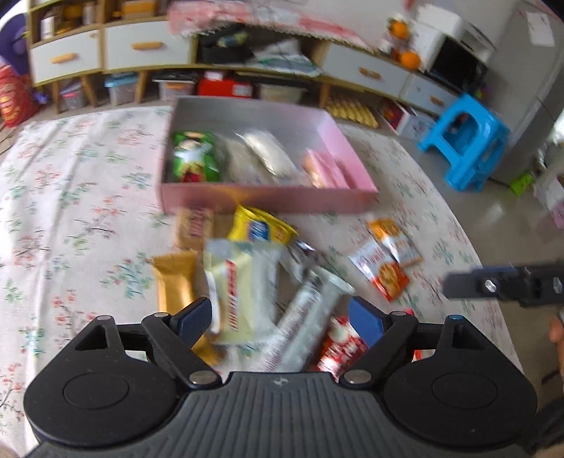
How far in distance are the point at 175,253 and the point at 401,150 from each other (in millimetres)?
473

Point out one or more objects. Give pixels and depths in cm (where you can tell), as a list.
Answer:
- green packet [192,162]: 24.2 cm
- yellow packet [261,229]: 24.8 cm
- white bar [243,282]: 20.4 cm
- gold bar [174,278]: 20.6 cm
- pink box [268,202]: 27.3 cm
- blue stool [465,141]

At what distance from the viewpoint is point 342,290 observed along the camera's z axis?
233mm

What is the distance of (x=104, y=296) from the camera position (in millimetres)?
190

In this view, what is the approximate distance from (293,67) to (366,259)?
3.079ft

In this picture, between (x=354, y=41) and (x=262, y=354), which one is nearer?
(x=262, y=354)

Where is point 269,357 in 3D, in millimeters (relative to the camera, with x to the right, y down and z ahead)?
(-8, 93, 194)

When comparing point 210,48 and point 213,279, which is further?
point 210,48

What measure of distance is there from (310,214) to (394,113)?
1.316 meters

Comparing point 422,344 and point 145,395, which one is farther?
point 422,344

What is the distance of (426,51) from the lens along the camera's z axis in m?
0.855

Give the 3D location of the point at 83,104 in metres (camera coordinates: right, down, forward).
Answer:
(-0.885, -0.613, 0.818)

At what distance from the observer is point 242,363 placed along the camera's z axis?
191 millimetres

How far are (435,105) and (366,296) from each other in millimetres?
1414

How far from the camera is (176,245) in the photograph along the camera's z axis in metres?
0.236

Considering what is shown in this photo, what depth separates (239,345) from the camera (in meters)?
0.199

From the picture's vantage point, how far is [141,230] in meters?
0.236

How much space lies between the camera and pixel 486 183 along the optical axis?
1.320 meters
